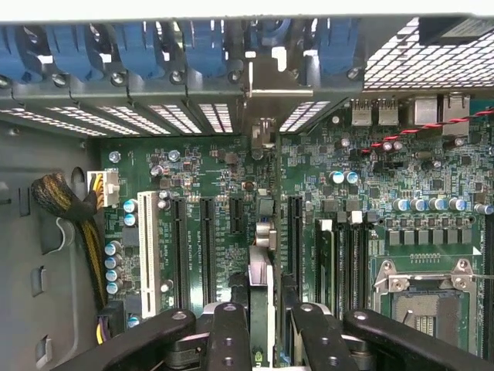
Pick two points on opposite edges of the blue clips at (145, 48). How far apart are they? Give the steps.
Real size ≈ 1.2 cm
Edge pixels: (120, 54), (159, 45)
Size in pixels = sqrt((159 - 120)^2 + (54 - 45)^2) = 40 px
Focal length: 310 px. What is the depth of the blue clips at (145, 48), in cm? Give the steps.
Depth = focal length * real size / size in pixels = 310 * 1.2 / 40 = 9.3 cm
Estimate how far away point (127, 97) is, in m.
0.11
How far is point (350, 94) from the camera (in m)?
0.11
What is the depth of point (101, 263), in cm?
20.9
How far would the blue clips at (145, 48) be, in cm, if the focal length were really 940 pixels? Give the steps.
Depth = focal length * real size / size in pixels = 940 * 1.2 / 40 = 28.2 cm
